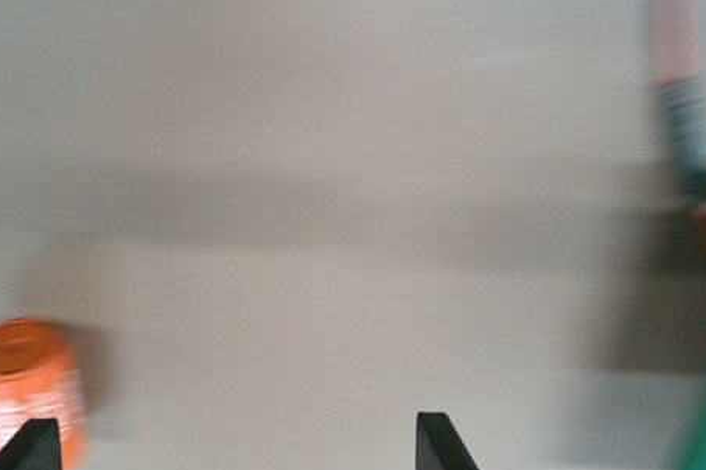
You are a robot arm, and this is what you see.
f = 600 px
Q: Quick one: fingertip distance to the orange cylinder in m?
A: 0.172 m
